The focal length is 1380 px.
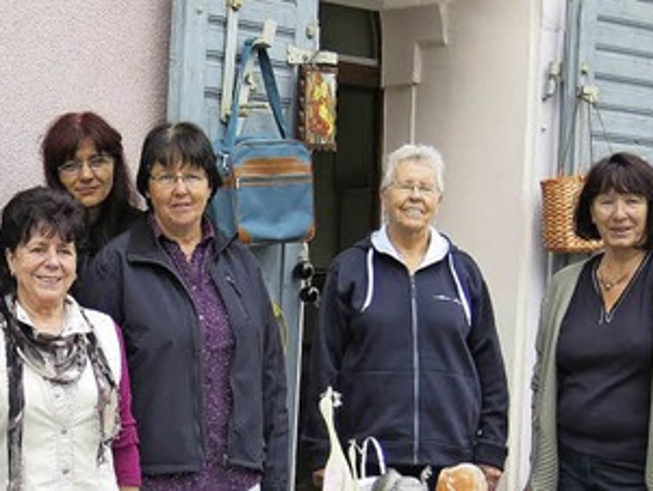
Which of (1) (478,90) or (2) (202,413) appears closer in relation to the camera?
(2) (202,413)

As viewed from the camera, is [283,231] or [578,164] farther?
[578,164]

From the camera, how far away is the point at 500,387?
4018mm

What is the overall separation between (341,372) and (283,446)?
1.04 feet

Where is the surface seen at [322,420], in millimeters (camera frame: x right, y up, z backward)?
(-13, -486, -3845)

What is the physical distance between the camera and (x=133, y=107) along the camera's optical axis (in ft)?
15.1

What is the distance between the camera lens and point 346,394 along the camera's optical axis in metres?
3.91

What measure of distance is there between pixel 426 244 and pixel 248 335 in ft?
2.18

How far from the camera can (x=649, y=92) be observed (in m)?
6.19

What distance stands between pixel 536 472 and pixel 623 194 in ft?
2.67

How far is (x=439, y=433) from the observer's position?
3834 mm

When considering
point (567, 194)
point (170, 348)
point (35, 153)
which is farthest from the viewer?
point (567, 194)

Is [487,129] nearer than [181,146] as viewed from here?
No

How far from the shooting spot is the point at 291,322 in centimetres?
501

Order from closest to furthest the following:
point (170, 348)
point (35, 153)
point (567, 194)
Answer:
point (170, 348) → point (35, 153) → point (567, 194)

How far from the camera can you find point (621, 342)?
382 centimetres

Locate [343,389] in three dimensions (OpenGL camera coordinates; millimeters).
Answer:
(48, -407, -3912)

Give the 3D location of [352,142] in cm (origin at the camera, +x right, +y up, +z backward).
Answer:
(12, 47, -631)

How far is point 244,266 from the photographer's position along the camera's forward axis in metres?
3.66

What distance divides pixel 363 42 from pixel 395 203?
8.13 ft

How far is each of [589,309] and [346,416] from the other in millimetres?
739

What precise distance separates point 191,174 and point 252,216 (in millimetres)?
899

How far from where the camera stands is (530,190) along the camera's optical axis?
5.80 metres
